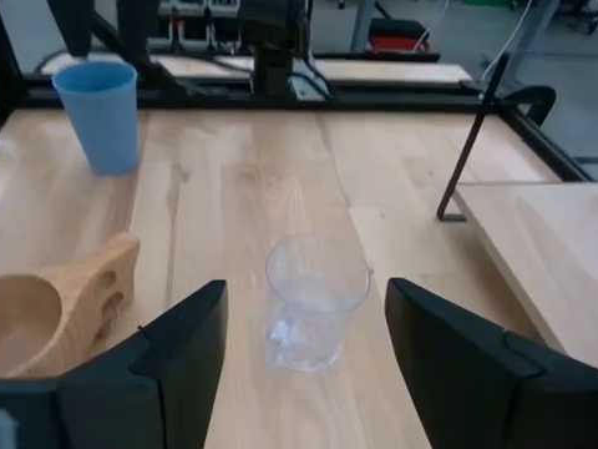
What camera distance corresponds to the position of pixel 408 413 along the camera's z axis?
29.8 centimetres

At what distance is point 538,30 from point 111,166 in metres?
3.101

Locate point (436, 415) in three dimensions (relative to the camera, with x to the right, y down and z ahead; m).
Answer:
(0.027, 0.038, 0.083)

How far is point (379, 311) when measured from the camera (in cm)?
36.0

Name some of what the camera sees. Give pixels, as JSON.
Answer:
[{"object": "clear cup", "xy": [312, 299]}]

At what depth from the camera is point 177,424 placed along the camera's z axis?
65 mm

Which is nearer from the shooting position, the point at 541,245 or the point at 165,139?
the point at 541,245

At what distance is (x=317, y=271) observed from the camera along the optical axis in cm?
31.2

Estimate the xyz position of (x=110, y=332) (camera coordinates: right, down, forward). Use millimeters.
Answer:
(-151, 86, 308)

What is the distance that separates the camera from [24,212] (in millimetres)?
387

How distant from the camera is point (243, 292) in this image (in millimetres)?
354

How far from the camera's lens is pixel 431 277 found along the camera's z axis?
1.301 feet

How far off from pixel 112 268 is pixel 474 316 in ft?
0.878

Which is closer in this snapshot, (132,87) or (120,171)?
(132,87)

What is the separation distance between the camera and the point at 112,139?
0.410 m

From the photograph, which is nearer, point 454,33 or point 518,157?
point 518,157

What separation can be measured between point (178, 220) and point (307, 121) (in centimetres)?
26.1

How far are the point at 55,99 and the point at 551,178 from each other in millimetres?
670
